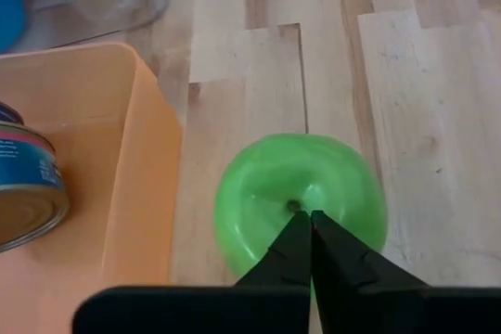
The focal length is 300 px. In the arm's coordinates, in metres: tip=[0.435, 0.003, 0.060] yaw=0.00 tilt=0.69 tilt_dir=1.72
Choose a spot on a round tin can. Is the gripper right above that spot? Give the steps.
Round tin can: at (25, 198)
Where the gripper would land: (315, 242)
Error right in the image ≈ -0.155 m
Error up in the image ≈ 0.022 m
Image right, in the arm's axes = (cos(yaw), sin(yaw)) = (cos(0.00), sin(0.00)) = (1.000, 0.000)
Image up, in the arm's axes = (-sin(yaw), cos(yaw)) = (0.000, 1.000)
Move = error right × image right + error up × image up = -0.155 × (1.000, 0.000) + 0.022 × (0.000, 1.000) = (-0.155, 0.022) m
Target = tip + move = (0.435, 0.003) + (-0.155, 0.022) = (0.280, 0.025) m
Length of the move = √((-0.155)² + 0.022²) = 0.157 m
Lined up (within 0.02 m)? 0.157 ≥ 0.02, so no
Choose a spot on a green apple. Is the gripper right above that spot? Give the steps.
Green apple: at (297, 172)
Where the gripper would land: (315, 242)
Error right in the image ≈ -0.005 m
Error up in the image ≈ 0.021 m
Image right, in the arm's axes = (cos(yaw), sin(yaw)) = (cos(0.00), sin(0.00)) = (1.000, 0.000)
Image up, in the arm's axes = (-sin(yaw), cos(yaw)) = (0.000, 1.000)
Move = error right × image right + error up × image up = -0.005 × (1.000, 0.000) + 0.021 × (0.000, 1.000) = (-0.005, 0.021) m
Target = tip + move = (0.435, 0.003) + (-0.005, 0.021) = (0.430, 0.024) m
Length of the move = √((-0.005)² + 0.021²) = 0.022 m
Lined up (within 0.02 m)? 0.022 ≥ 0.02, so no
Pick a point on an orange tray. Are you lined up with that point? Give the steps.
Orange tray: at (81, 89)
Where the gripper would land: (315, 242)
Error right in the image ≈ -0.147 m
Error up in the image ≈ 0.096 m
Image right, in the arm's axes = (cos(yaw), sin(yaw)) = (cos(0.00), sin(0.00)) = (1.000, 0.000)
Image up, in the arm's axes = (-sin(yaw), cos(yaw)) = (0.000, 1.000)
Move = error right × image right + error up × image up = -0.147 × (1.000, 0.000) + 0.096 × (0.000, 1.000) = (-0.147, 0.096) m
Target = tip + move = (0.435, 0.003) + (-0.147, 0.096) = (0.288, 0.099) m
Length of the move = √((-0.147)² + 0.096²) = 0.176 m
Lined up (within 0.02 m)? 0.176 ≥ 0.02, so no
